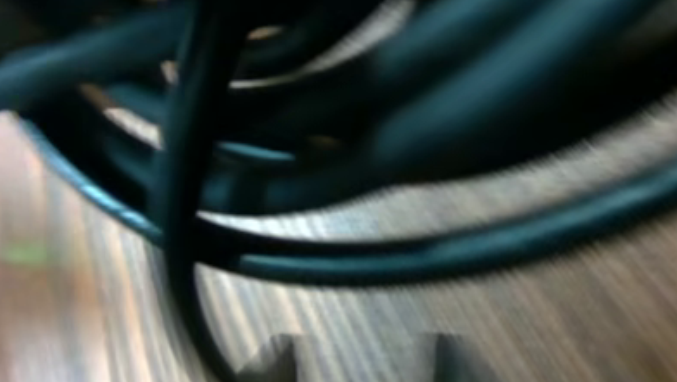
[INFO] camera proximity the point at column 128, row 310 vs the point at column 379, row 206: point at column 379, row 206
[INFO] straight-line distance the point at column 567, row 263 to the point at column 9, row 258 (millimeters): 282
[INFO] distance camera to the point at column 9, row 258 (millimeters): 303
